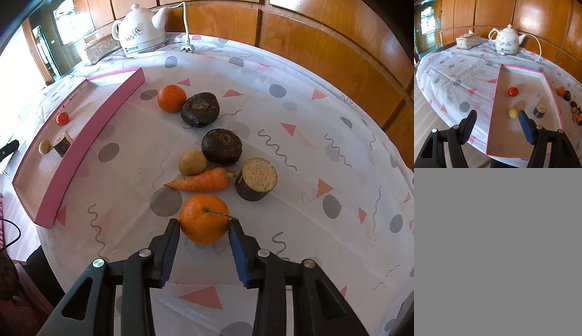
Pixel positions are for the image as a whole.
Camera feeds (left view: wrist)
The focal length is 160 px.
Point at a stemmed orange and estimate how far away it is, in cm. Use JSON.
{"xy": [205, 218], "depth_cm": 11.1}
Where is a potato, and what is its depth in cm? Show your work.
Location: (192, 162)
Endpoints: (178, 168), (205, 158)
Apparent size = √((205 − 178)² + (168 − 158)²) = 29 px
Physical size ≈ 2.8 cm
Distance = focal length × physical size ÷ apparent size = 160 × 2.8 ÷ 29 = 15.4 cm
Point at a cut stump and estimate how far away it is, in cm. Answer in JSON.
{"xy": [256, 178], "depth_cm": 13.2}
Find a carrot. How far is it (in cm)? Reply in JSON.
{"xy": [201, 179], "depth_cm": 14.4}
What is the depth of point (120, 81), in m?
0.251
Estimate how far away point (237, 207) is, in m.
0.147
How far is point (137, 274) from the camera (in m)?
0.060
